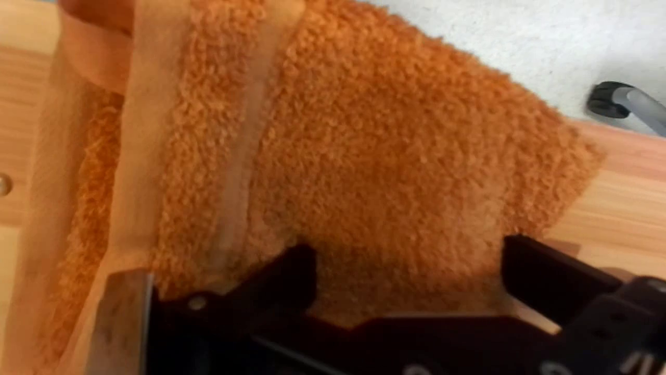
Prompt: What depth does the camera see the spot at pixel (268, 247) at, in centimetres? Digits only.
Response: 12.5

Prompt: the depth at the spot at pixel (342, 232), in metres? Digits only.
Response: 0.126

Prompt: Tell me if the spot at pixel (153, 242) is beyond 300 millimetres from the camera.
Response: No

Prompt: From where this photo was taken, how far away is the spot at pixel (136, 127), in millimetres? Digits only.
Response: 113

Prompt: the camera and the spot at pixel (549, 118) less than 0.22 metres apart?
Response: Yes

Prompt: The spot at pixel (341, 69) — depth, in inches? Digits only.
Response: 4.6

